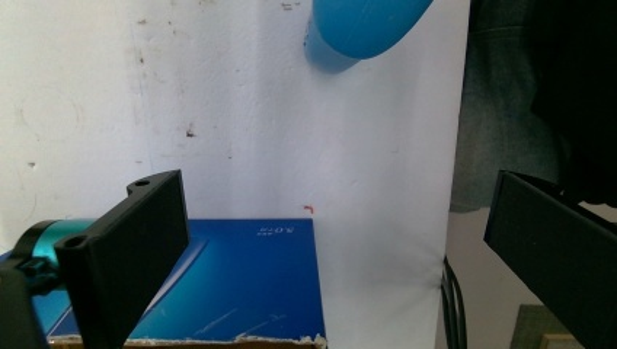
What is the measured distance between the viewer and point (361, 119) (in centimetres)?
30.0

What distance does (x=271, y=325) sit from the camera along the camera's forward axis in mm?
175

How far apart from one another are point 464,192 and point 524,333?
1354 millimetres

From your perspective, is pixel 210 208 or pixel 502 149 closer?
pixel 210 208

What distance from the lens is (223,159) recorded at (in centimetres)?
30.4

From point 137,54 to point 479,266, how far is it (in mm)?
1334

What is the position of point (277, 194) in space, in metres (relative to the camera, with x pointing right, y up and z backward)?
(-0.031, -0.019, -0.314)

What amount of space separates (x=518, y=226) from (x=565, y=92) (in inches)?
12.96

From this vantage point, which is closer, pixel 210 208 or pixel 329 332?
pixel 210 208

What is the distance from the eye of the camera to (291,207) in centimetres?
31.8

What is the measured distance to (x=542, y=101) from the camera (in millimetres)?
348

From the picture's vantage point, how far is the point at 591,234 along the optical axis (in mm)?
66

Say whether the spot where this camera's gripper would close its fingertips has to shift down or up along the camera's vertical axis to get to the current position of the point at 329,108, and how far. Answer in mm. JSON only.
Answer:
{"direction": "up", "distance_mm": 70}

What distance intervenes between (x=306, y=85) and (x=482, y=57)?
244 mm

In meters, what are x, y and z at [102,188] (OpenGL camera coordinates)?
(-0.201, -0.013, -0.306)

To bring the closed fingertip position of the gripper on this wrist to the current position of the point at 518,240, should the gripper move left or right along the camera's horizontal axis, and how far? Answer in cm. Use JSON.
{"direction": "right", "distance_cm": 4.9}

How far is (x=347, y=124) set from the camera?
30.0 cm

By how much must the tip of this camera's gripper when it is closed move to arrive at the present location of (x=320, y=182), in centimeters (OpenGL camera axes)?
(0.2, 0.0, -20.0)

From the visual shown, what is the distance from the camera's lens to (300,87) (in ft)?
0.953

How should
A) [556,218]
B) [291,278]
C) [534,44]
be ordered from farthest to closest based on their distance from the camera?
[534,44] > [291,278] > [556,218]

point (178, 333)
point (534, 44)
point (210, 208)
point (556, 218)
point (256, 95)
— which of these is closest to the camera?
point (556, 218)

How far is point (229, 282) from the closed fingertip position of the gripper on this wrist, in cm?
13.5

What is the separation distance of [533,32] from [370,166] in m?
0.240

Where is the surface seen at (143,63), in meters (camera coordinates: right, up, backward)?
(-0.147, 0.099, -0.280)

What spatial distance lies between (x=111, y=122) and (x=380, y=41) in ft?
0.863

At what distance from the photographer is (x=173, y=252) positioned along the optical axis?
9.1cm

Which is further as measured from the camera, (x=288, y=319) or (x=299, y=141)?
(x=299, y=141)
